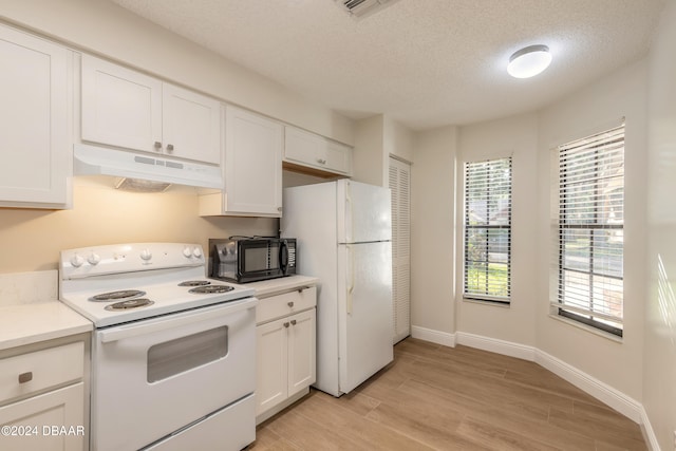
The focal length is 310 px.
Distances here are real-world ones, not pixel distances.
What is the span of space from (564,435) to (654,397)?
0.57m

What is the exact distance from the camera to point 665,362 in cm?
166

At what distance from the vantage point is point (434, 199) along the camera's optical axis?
3766 millimetres

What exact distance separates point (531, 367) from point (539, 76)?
2660 millimetres

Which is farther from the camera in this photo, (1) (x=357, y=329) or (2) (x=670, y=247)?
(1) (x=357, y=329)

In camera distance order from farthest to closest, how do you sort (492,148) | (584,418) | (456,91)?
1. (492,148)
2. (456,91)
3. (584,418)

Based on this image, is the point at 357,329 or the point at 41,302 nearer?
the point at 41,302

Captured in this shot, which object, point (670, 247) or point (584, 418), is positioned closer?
point (670, 247)

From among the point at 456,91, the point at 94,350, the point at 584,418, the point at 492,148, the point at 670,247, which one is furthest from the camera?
the point at 492,148

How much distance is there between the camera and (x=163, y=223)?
221 cm

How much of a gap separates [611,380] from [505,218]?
1.65 metres

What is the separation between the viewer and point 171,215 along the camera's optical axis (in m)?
2.26

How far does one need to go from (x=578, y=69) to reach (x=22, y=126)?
11.4ft

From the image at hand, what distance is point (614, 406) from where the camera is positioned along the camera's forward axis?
235cm

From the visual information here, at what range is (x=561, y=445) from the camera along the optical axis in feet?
6.44

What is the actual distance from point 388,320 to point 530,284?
157 centimetres

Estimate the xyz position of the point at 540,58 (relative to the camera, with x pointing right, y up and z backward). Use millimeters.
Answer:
(1333, 1100, -2061)

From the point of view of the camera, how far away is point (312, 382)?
8.09ft

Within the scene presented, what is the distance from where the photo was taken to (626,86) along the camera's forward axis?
2.30 meters

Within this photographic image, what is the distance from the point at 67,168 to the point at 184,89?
84 centimetres

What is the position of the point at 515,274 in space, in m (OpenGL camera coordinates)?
(1.90, -0.52, -3.33)

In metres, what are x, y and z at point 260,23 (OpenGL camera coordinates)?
(-0.47, 1.21, -1.88)

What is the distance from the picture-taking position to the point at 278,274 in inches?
98.4
